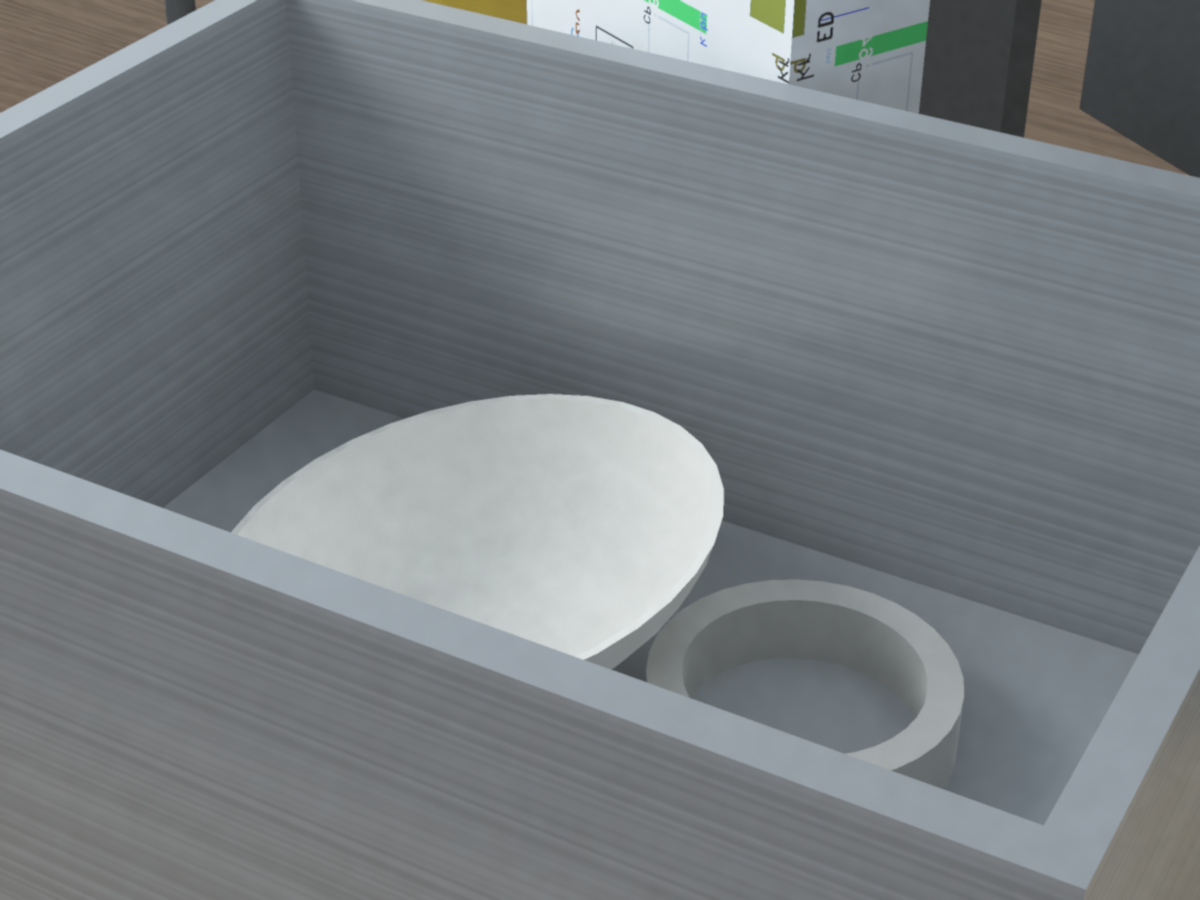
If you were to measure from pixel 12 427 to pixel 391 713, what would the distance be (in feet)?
0.912

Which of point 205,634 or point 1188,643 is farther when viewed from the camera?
point 205,634

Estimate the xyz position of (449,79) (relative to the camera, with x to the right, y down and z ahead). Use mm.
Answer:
(-52, -127, 745)

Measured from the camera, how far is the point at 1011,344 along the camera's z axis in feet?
2.249

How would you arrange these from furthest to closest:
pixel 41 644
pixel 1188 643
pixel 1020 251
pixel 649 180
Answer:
pixel 649 180 → pixel 1020 251 → pixel 41 644 → pixel 1188 643

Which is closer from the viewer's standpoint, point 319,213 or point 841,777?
point 841,777

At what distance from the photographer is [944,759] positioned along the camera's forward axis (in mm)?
654

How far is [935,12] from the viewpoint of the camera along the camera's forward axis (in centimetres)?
198.1

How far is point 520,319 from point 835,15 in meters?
0.164

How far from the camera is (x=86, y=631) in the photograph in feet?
1.670

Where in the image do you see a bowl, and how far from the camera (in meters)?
(514, 517), 0.753 meters

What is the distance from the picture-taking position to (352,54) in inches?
29.96

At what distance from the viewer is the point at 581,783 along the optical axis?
1.472ft

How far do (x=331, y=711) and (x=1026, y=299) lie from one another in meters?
0.295

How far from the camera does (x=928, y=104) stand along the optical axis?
2030 mm

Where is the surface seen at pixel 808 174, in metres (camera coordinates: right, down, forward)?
(0.067, -0.088, 0.692)

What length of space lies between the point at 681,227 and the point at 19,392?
223mm

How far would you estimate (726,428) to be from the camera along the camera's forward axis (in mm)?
759
